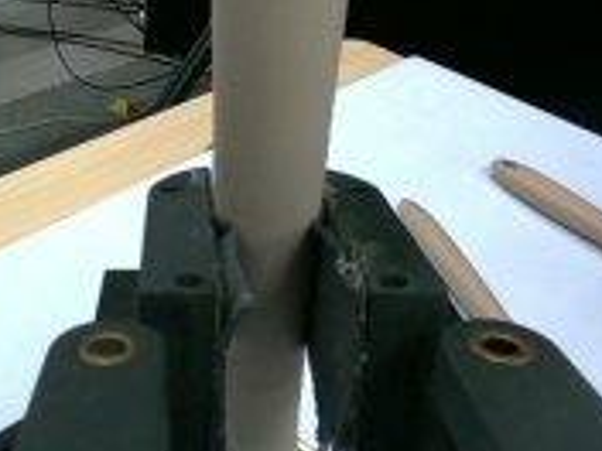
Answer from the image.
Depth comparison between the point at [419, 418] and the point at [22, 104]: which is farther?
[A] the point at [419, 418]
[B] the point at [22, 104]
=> [B]
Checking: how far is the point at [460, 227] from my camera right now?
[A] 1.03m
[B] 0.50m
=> [B]
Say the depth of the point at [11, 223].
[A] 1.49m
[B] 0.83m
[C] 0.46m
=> [C]
